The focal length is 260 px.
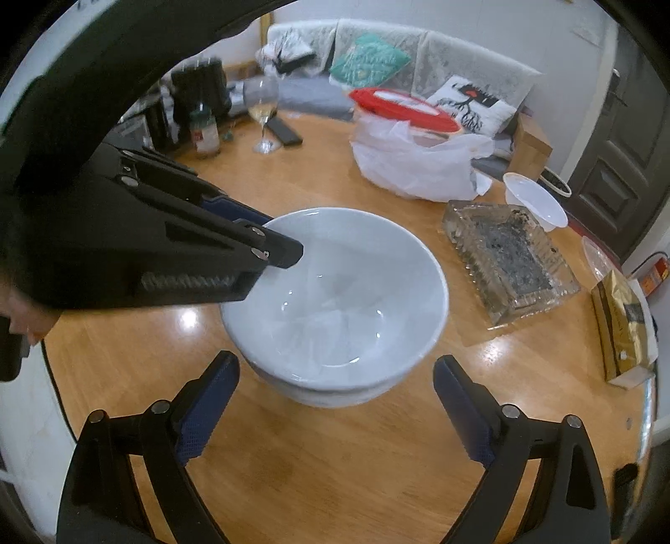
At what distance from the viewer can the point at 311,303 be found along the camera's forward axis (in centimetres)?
17.2

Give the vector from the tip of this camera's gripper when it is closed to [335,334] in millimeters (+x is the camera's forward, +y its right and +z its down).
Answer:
(33, 0, -5)

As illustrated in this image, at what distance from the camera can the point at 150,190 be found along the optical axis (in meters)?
0.066

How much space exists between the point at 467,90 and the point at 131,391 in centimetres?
154.0

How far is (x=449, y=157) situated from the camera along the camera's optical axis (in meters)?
0.243

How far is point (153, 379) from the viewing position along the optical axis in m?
0.175

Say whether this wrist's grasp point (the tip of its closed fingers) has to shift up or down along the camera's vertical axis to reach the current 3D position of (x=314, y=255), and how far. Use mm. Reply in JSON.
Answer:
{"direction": "up", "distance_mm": 57}

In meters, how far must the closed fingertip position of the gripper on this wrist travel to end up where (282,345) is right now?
0.035

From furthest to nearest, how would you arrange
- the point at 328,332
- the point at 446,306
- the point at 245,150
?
the point at 245,150, the point at 328,332, the point at 446,306

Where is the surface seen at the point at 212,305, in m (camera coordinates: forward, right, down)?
(0.222, -0.113, 0.019)

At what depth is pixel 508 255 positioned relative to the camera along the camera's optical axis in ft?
0.897

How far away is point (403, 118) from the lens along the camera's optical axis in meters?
0.263

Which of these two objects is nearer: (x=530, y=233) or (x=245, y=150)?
(x=530, y=233)

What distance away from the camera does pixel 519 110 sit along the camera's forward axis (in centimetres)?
86.1

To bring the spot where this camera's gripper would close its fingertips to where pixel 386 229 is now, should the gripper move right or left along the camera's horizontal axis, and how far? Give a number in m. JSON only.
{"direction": "right", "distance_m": 0.033}

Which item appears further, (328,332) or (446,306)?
(328,332)

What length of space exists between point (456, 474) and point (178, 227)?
231mm

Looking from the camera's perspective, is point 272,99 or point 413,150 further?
point 272,99

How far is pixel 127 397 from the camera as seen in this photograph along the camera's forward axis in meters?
0.160

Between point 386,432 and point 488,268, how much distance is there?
0.178 metres

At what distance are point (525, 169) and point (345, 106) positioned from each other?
0.759m

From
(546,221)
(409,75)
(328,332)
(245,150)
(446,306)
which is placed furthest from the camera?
(409,75)

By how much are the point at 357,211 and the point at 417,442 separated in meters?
0.175

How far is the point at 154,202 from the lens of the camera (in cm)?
6.6

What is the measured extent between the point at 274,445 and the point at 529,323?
0.918 ft

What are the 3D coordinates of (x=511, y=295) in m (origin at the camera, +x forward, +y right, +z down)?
(0.194, 0.161, 0.009)

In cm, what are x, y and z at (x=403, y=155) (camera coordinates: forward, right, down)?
(26.8, 8.2, -15.3)
